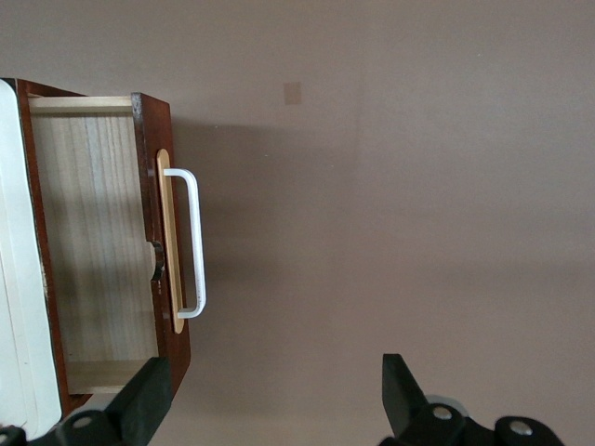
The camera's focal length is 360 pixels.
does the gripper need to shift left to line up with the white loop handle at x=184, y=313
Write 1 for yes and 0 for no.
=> 1
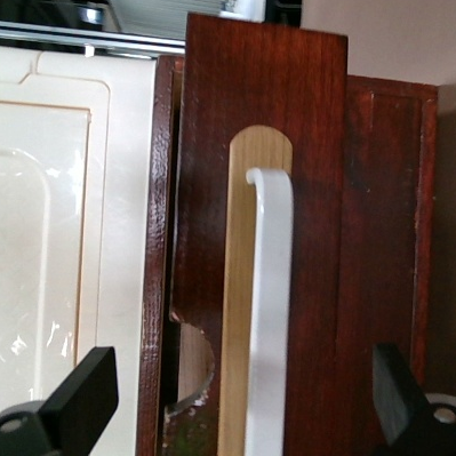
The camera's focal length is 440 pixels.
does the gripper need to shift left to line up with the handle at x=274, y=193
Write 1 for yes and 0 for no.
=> 0
